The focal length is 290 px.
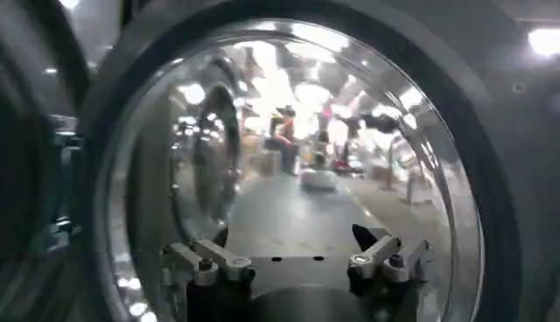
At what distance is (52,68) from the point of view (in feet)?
1.143

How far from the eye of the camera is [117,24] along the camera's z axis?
0.448 metres

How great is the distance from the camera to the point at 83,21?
1.244 ft

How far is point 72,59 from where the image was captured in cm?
36.6

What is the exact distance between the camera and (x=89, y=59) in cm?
39.1

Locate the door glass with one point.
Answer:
(289, 149)
